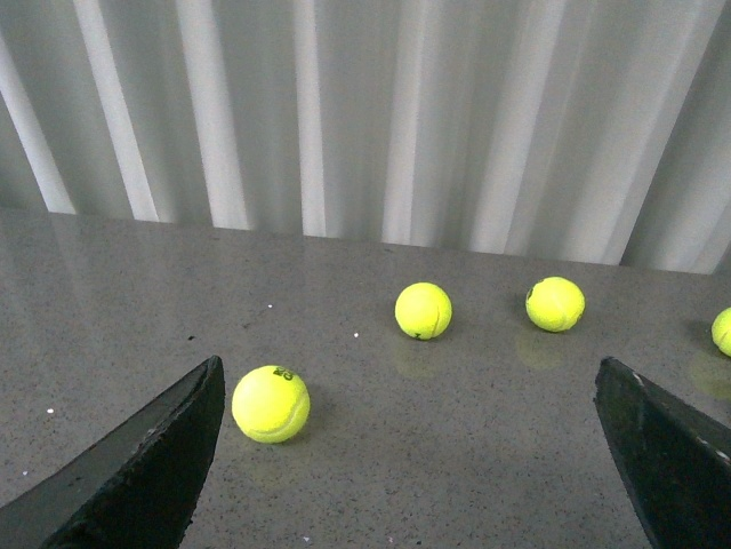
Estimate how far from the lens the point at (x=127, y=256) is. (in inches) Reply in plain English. The point at (x=127, y=256) has a depth from the camera of 26.3 inches.
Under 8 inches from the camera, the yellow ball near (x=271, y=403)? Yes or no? no
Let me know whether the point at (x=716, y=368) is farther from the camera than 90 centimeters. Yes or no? no
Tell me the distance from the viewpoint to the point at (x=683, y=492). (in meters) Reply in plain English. From the lens, the point at (x=683, y=492) is about 0.076 meters away.
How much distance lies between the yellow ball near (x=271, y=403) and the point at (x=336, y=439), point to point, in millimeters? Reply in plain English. The actual distance between the yellow ball near (x=271, y=403) and the point at (x=336, y=439) is close to 77 millimeters.
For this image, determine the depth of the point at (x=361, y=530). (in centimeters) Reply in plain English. The camera is separated from the point at (x=361, y=530) by 34.3 centimeters.
